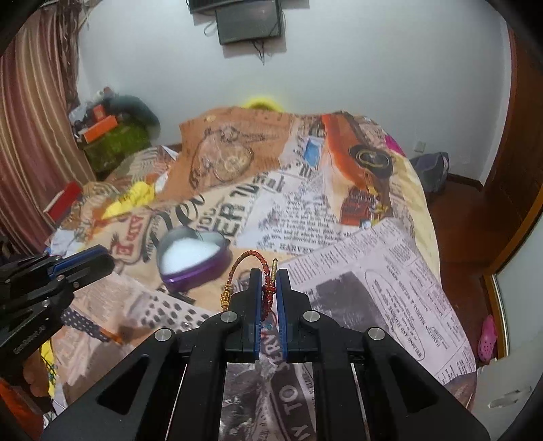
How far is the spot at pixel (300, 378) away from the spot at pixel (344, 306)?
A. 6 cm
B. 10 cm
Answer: B
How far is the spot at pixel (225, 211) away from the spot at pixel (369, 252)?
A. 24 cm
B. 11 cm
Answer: A
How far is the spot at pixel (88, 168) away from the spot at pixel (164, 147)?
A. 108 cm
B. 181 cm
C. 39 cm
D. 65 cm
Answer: A
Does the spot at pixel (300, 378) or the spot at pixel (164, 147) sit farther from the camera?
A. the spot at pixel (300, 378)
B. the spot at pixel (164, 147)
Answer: B
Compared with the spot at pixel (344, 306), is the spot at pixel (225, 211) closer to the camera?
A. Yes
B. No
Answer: B
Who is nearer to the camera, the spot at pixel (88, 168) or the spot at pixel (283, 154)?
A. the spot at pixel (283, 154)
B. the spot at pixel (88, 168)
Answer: A
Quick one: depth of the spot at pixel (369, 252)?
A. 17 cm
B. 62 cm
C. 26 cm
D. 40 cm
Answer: C
